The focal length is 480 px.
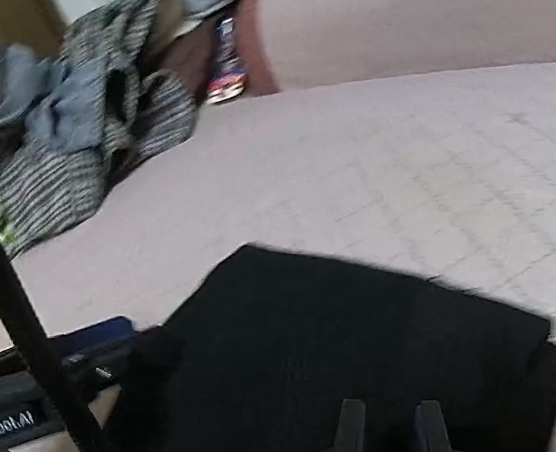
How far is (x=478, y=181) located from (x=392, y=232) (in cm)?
7.4

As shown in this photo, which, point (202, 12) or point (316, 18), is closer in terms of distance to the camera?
point (316, 18)

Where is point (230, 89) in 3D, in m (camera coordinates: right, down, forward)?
(-0.088, -0.235, 0.796)

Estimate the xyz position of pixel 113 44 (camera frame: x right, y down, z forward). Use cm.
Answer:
(-29.0, -31.2, 73.8)

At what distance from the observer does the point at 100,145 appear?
67.5 centimetres

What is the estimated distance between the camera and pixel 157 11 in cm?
74.6

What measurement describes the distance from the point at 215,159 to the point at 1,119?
0.412 meters

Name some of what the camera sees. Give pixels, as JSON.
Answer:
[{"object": "pants", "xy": [363, 350]}]

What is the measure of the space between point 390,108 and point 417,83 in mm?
66

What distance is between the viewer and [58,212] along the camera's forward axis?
0.649 metres

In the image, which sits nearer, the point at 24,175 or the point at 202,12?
the point at 24,175

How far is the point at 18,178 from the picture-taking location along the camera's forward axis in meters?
0.688

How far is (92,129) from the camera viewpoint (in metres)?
0.668

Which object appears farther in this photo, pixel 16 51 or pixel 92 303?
pixel 16 51

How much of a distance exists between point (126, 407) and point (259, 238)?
188 mm

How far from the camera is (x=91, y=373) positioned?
0.583 feet

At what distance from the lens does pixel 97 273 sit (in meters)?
0.489

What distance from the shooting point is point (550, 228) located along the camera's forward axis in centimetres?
24.5
